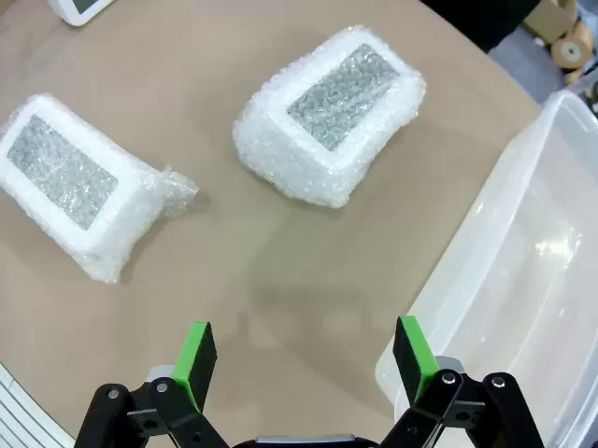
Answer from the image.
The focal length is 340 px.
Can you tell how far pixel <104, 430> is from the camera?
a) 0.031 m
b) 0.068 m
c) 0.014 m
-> b) 0.068 m
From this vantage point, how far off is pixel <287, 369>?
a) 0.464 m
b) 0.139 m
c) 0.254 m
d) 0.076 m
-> c) 0.254 m
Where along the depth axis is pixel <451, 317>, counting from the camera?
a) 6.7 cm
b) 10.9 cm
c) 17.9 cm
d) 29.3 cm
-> c) 17.9 cm
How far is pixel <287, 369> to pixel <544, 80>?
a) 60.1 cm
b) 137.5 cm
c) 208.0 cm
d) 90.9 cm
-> c) 208.0 cm
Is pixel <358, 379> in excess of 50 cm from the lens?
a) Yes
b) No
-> b) No
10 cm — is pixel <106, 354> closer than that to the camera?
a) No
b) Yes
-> a) No
